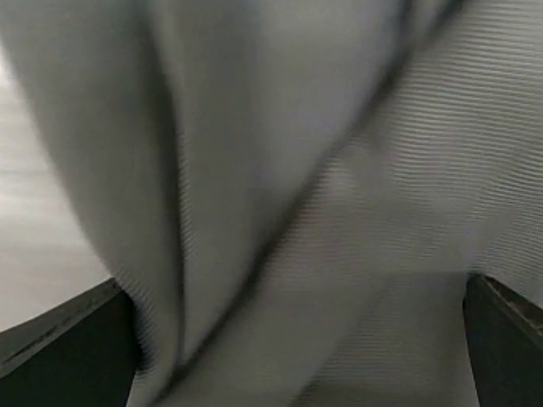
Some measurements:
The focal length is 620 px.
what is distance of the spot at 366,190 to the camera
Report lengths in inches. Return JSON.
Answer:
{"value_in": 5.4}
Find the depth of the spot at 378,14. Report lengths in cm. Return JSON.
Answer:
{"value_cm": 12.8}
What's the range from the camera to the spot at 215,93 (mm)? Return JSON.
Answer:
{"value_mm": 128}
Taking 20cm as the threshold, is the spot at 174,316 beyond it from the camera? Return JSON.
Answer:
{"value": false}
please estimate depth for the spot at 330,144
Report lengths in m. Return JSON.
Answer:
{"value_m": 0.137}
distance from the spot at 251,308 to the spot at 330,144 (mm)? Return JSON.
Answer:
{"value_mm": 43}
